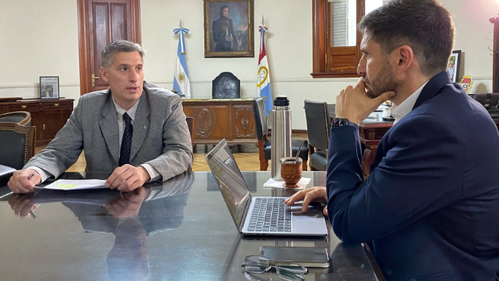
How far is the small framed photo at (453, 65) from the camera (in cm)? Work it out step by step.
Edge pixels: (456, 49), (452, 81)
Physical size across the line of sight ≈ 39.2 cm
Apparent size = sqrt((456 - 452)^2 + (81 - 49)^2) = 32 px
Focal length ≈ 490 px
Depth = focal length * physical size / apparent size = 490 * 39.2 / 32 = 600.2 cm
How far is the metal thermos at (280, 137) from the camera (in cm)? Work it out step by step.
Edge pixels: (281, 95), (281, 180)
Physical size across the line of sight ≈ 30.1 cm
Apparent size = 180 - 95 = 85 px
Depth = focal length * physical size / apparent size = 490 * 30.1 / 85 = 173.5 cm
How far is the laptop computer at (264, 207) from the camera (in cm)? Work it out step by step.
Edge pixels: (210, 150), (324, 236)
Physical size across the line of sight ≈ 36.3 cm
Apparent size = sqrt((324 - 210)^2 + (236 - 150)^2) = 143 px
Depth = focal length * physical size / apparent size = 490 * 36.3 / 143 = 124.4 cm
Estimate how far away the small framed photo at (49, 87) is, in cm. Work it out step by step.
Edge pixels: (49, 76), (49, 98)
Physical size across the line of sight ≈ 35.6 cm
Apparent size = 98 - 76 = 22 px
Depth = focal length * physical size / apparent size = 490 * 35.6 / 22 = 792.9 cm
